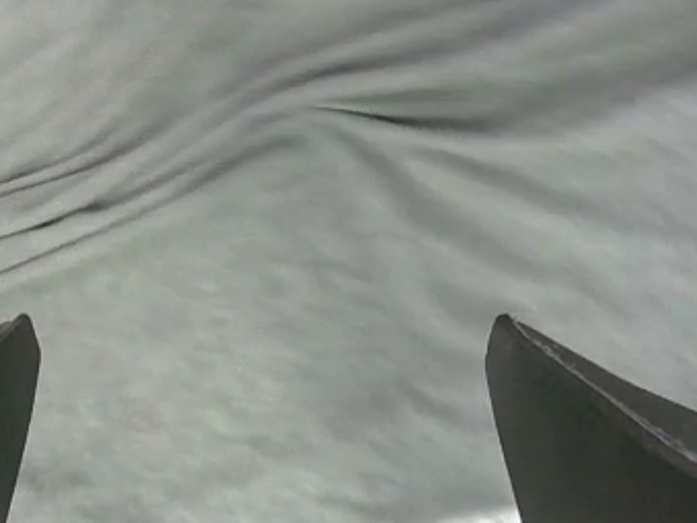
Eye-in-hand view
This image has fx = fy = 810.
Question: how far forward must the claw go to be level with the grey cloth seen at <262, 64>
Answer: 20.1 centimeters.

